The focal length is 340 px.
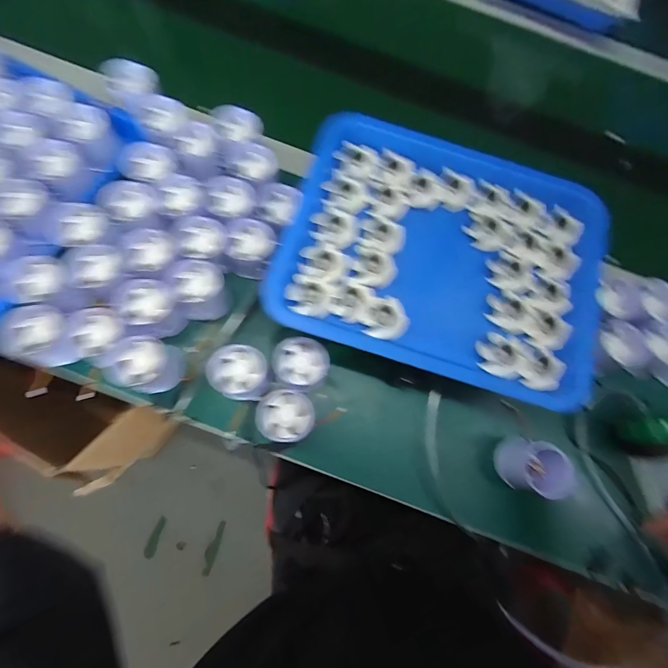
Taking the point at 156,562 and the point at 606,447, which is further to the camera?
the point at 156,562

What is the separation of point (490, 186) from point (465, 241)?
0.071 meters

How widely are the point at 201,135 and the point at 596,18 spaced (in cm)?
73.6

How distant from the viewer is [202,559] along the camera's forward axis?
38.75 inches

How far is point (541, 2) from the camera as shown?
2.075 feet

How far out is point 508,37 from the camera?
0.721m

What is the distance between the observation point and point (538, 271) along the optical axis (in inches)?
14.82

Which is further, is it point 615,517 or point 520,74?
point 520,74

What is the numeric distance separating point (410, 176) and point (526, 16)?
0.597 metres

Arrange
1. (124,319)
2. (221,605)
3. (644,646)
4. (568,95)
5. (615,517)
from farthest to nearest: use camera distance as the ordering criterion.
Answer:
(221,605) → (568,95) → (644,646) → (615,517) → (124,319)

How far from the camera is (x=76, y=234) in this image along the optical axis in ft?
1.267

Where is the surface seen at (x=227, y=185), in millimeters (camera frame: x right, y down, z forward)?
(-128, -178, 408)

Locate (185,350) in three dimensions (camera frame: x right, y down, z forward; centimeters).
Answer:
(-17.3, 2.0, 39.6)

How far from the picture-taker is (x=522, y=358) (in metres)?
0.348

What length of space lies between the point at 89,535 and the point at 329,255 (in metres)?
1.093

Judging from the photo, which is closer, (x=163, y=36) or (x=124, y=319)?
(x=124, y=319)

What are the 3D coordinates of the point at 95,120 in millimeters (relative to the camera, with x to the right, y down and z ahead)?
(-292, -261, 417)

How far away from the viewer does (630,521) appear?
395mm

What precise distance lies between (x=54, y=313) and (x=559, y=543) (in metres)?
0.607

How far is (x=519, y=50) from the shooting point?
0.762 meters

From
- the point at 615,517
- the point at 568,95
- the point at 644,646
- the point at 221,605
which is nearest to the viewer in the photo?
the point at 615,517

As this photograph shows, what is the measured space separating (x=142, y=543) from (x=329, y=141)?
115.0cm

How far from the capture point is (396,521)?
19.06 inches
